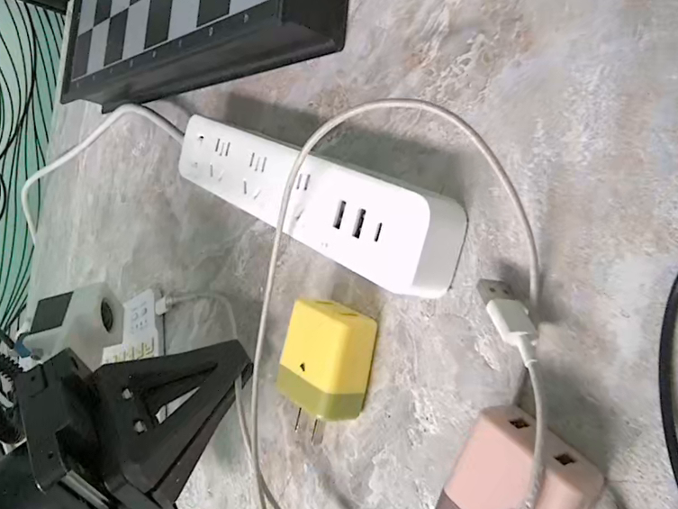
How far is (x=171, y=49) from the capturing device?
0.40 m

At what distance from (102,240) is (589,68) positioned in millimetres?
467

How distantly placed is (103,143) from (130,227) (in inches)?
4.48

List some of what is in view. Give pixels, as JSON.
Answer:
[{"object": "white cable", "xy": [257, 377]}]

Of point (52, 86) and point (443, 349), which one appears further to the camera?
point (52, 86)

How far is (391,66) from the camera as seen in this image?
0.30 meters

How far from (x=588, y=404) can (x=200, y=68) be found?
30.0cm

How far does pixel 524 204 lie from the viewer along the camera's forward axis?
239 mm

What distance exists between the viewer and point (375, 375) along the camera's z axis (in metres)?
0.29

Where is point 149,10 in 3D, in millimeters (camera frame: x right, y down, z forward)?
(-141, -170, 433)

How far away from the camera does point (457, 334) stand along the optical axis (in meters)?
0.26

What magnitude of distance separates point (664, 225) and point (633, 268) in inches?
0.65

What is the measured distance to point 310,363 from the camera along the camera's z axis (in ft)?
0.95

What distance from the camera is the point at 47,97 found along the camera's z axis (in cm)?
76.8

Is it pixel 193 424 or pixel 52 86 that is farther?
pixel 52 86

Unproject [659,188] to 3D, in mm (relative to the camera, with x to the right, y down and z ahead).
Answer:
(105, -21, 204)

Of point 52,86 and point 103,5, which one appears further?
point 52,86

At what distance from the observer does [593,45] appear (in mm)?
222
